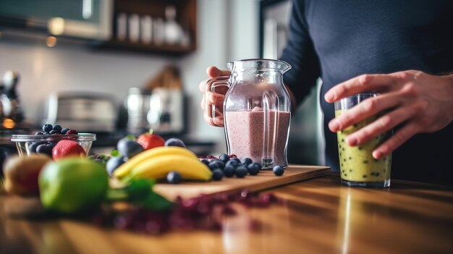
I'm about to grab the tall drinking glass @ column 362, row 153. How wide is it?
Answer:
~8.6 centimetres
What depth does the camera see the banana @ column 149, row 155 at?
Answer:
~74.8 centimetres
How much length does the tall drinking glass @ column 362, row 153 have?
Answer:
~13.8 centimetres
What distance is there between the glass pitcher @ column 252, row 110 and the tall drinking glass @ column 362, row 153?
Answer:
~23.3 centimetres
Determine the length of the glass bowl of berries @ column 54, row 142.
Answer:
~14.2 centimetres
